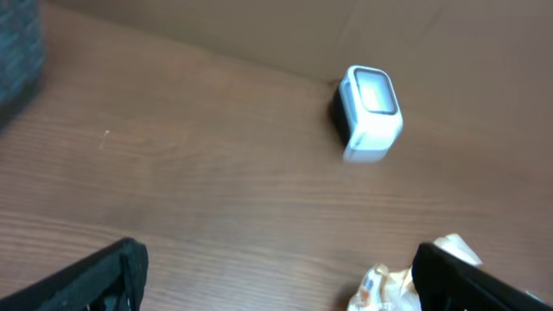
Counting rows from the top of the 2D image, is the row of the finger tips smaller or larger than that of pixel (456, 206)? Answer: Larger.
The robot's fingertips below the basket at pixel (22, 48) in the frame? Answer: Yes.
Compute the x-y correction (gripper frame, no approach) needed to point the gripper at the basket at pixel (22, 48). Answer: 26 centimetres left / 5 centimetres up.
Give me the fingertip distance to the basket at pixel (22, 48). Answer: About 35 centimetres.
